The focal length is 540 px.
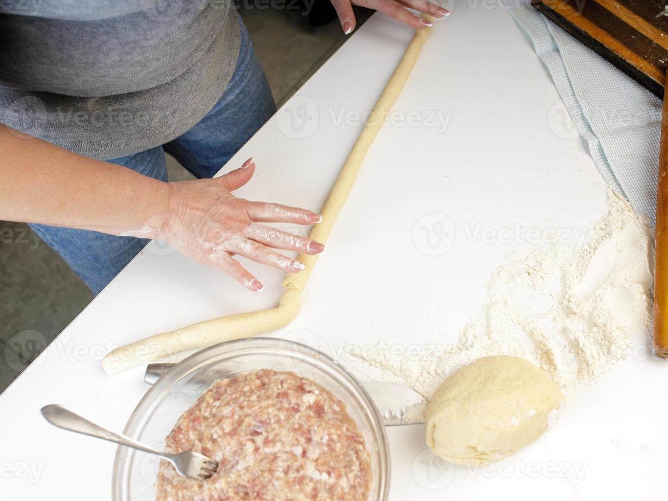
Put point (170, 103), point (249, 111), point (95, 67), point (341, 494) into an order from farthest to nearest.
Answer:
point (249, 111), point (170, 103), point (95, 67), point (341, 494)

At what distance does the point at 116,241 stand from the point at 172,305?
26 centimetres

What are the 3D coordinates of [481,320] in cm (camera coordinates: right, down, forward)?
(23, 11, 86)

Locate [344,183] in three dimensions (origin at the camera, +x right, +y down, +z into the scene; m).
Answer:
(0.02, -0.12, 0.97)

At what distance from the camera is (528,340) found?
840 mm

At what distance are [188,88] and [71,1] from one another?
0.99 feet

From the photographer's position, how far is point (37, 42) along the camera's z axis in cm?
73

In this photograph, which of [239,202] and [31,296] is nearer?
[239,202]

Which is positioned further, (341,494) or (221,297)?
(221,297)

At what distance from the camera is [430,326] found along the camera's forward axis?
86 cm

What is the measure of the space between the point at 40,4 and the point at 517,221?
2.53 feet

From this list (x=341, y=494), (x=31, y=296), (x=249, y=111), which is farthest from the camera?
(x=31, y=296)

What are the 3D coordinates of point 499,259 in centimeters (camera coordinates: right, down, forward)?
(28, 2, 91)

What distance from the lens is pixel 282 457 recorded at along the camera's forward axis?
2.15 ft

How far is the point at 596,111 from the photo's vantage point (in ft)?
3.37

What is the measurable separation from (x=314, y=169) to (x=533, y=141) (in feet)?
1.36

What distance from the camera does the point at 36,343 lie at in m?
1.85

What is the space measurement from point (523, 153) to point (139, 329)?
747 millimetres

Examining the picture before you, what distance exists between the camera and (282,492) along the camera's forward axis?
638mm

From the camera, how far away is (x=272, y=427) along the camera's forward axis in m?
0.67

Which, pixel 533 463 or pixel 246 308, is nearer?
pixel 533 463

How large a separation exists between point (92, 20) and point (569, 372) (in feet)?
2.72

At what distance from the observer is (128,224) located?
817mm
